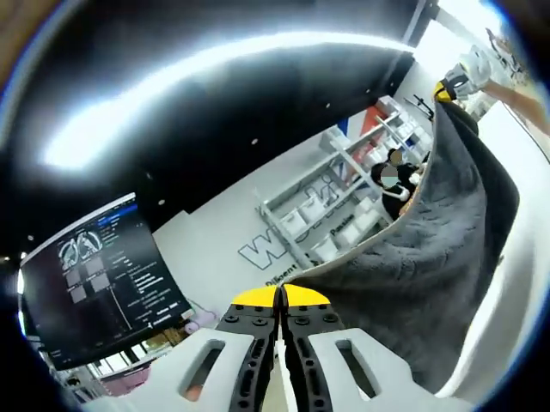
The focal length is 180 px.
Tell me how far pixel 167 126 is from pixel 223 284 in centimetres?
214.9

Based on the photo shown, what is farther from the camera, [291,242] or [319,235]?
[319,235]

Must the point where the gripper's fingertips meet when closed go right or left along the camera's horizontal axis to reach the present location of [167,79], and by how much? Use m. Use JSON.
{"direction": "left", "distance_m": 0.826}

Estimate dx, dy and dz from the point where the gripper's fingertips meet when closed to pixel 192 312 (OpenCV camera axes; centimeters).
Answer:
(-18.7, 18.5, 19.5)

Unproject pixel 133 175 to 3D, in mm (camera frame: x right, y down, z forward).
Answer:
(-1637, -347, 1564)

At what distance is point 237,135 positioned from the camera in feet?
7.584

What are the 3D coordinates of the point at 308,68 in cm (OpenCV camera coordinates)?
(43.5, -201.4, 207.6)

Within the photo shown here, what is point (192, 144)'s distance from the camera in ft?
6.323

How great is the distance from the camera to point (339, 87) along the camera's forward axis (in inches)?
110.73

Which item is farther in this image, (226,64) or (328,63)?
(328,63)

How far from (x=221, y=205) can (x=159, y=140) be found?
1541 millimetres

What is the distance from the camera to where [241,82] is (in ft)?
5.545

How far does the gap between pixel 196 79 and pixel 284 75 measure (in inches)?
47.65

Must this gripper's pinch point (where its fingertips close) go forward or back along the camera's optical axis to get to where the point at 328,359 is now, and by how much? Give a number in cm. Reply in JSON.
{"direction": "back", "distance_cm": 7.9}

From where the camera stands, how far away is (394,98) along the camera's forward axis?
439.6cm

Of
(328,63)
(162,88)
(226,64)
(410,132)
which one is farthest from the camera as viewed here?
(410,132)

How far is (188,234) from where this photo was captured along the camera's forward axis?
8.367ft

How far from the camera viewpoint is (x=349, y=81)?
280.5cm

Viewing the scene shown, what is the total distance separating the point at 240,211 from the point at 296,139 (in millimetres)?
1732

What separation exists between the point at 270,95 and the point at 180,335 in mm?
3465

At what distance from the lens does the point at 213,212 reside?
110.88 inches

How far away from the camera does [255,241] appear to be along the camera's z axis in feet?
8.915

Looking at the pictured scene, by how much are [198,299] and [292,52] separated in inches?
139.57

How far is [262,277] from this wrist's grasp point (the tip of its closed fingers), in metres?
2.599

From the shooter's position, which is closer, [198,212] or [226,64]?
[226,64]

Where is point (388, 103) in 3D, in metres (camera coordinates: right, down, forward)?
(3.014, -2.802, 3.707)

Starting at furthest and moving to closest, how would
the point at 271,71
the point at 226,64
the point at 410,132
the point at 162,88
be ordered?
the point at 410,132
the point at 271,71
the point at 226,64
the point at 162,88
